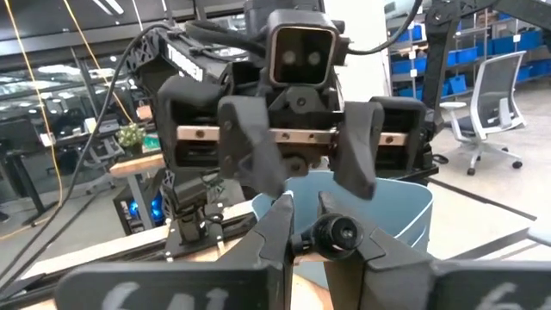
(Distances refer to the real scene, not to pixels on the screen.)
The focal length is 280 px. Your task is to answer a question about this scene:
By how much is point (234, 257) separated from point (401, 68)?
564.3 centimetres

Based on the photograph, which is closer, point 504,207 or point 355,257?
point 355,257

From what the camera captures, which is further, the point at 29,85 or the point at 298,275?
the point at 29,85

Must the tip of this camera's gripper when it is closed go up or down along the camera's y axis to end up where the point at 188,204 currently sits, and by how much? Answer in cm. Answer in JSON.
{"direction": "down", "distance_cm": 7.8}

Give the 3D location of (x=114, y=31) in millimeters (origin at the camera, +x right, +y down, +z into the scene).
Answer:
(-2165, -1662, 3636)

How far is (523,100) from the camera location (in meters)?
4.690

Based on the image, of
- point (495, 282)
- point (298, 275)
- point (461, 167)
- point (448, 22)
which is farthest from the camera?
point (461, 167)

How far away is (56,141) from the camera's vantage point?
3.575 metres

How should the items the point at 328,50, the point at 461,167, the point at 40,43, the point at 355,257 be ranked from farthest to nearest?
1. the point at 40,43
2. the point at 461,167
3. the point at 328,50
4. the point at 355,257

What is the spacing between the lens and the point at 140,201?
1.848 m

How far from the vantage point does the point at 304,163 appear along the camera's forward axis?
8.46 inches

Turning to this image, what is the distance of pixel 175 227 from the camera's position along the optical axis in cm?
68.4

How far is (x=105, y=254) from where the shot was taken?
0.666m

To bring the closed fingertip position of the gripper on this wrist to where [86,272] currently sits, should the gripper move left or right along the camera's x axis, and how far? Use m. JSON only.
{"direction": "left", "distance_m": 0.035}

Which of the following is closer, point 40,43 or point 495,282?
point 495,282

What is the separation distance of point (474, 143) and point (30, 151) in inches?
201.08

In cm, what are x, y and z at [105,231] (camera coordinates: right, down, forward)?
(-183.5, 78.3, 293.2)

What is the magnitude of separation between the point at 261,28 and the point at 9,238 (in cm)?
449.2

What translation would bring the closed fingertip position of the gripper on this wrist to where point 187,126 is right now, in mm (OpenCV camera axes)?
(-72, -41, 81)

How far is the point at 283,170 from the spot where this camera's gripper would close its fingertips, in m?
0.036

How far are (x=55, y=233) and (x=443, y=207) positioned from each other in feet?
12.921

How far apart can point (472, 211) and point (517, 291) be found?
252.7 cm

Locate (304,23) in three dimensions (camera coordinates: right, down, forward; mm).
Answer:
(18, -92, 190)

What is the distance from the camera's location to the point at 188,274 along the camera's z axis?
3.5 centimetres

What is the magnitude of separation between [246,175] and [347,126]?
2.89 inches

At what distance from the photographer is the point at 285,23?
18.7 centimetres

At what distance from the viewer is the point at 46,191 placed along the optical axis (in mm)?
3806
